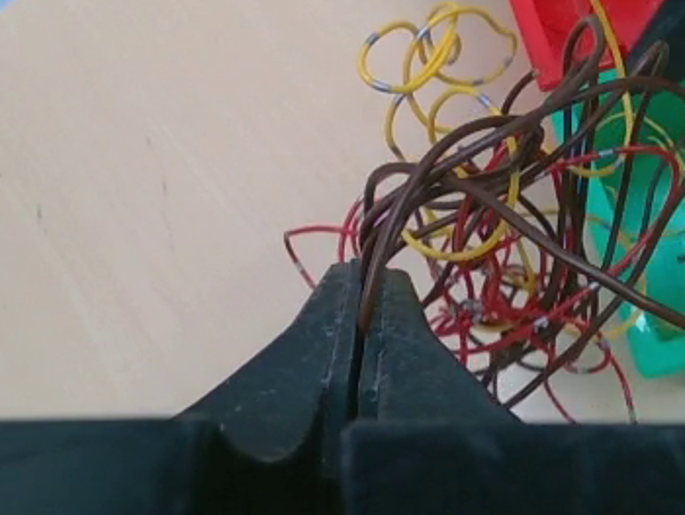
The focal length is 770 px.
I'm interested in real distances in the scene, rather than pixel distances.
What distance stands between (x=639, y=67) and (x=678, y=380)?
0.201 m

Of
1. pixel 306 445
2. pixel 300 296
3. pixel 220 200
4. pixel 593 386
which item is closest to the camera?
pixel 306 445

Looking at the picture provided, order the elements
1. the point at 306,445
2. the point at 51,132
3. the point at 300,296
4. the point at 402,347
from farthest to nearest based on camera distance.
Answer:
the point at 51,132
the point at 300,296
the point at 402,347
the point at 306,445

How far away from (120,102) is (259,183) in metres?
0.111

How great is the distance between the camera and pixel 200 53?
457 mm

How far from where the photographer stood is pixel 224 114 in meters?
0.440

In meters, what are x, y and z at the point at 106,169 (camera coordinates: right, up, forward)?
(-0.136, 0.051, 0.452)

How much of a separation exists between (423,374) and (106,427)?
59 millimetres

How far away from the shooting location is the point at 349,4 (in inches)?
17.22

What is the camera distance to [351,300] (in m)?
0.122

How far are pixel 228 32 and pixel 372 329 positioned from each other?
1.258ft

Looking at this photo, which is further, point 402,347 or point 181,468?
point 402,347

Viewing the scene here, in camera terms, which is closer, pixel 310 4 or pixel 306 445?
pixel 306 445

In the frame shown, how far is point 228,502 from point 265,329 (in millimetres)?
349

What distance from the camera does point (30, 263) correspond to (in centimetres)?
44.7

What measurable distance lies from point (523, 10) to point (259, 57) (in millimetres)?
179

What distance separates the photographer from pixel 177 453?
3.8 cm

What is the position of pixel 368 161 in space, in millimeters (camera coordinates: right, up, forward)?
(14, 51, 405)

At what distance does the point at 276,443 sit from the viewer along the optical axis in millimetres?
68

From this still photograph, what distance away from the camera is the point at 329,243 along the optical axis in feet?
1.304

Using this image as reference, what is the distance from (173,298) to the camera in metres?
0.414

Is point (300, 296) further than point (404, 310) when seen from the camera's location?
Yes

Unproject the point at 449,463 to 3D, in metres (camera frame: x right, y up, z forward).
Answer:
(0.005, -0.009, 0.034)
